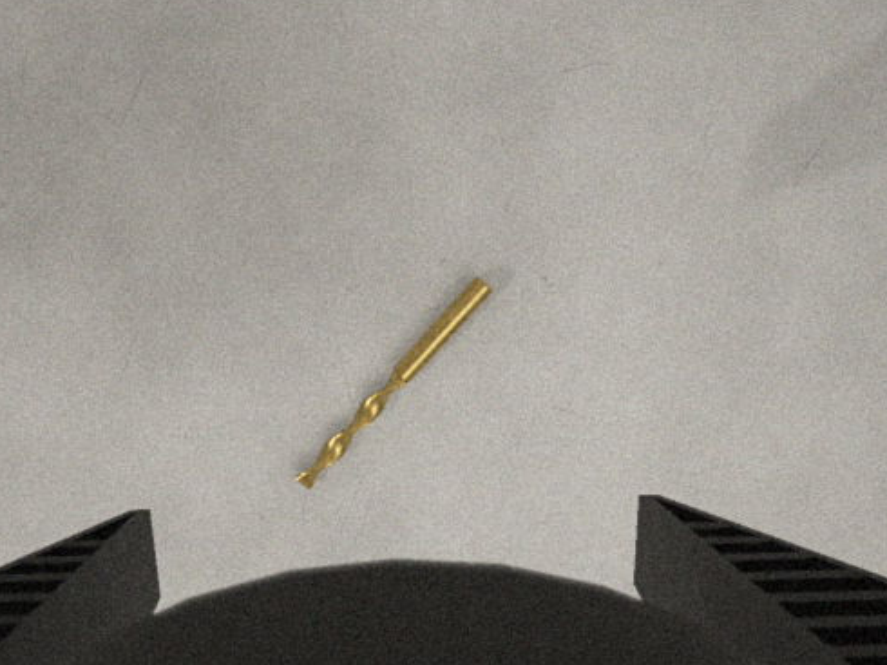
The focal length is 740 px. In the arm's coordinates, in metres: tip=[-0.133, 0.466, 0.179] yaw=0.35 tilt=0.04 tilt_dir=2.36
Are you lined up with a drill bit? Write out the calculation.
Drill bit: at (400, 374)
Where the gripper would land: (397, 399)
Gap right in the picture ≈ 0.002 m
Gap up in the picture ≈ 0.010 m
Picture right, in the arm's axes = (cos(yaw), sin(yaw)) = (cos(0.35), sin(0.35)) = (0.939, 0.343)
Picture up, in the arm's axes = (-sin(yaw), cos(yaw)) = (-0.343, 0.939)
Move = gap right × picture right + gap up × picture up = 0.002 × (0.939, 0.343) + 0.010 × (-0.343, 0.939) = (-0.002, 0.010) m
Goal = tip + move = (-0.133, 0.466) + (-0.002, 0.010) = (-0.135, 0.476) m
Distance to move = √((-0.002)² + 0.010²) = 0.010 m
Lined up (within 0.02 m)? 0.010 < 0.02, so yes
